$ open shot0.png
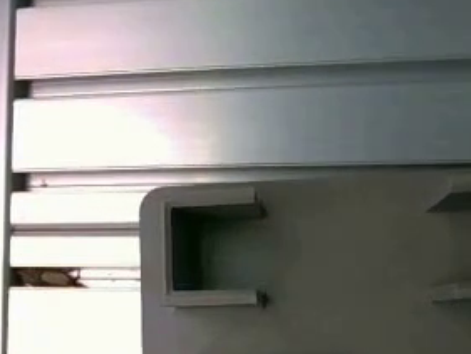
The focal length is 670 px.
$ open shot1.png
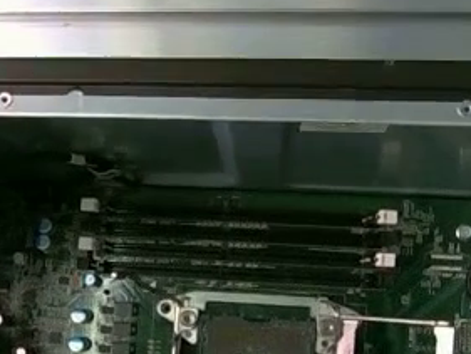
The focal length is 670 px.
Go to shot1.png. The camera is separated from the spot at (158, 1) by 37 cm.
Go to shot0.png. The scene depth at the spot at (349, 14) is 27 cm.
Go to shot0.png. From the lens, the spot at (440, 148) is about 25 cm away.
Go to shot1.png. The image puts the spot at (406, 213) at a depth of 32 cm.
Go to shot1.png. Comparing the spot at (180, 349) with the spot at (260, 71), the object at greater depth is the spot at (180, 349).
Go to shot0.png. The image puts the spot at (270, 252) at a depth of 25 cm.
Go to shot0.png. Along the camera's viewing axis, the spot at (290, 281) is 24 cm out.
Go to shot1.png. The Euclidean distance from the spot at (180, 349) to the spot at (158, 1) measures 19 cm.
